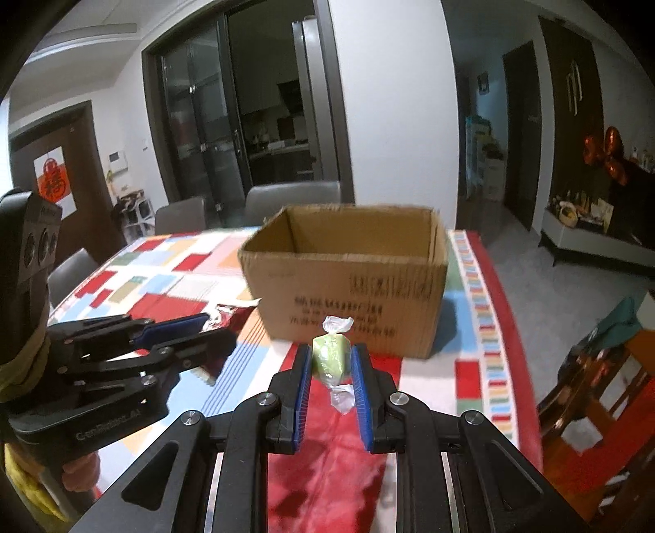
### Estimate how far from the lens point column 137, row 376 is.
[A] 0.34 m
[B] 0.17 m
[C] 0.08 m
[C]

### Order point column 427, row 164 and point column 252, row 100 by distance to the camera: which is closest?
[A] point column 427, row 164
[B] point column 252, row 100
[A]

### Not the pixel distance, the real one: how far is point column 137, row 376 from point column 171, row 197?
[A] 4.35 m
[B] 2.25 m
[B]

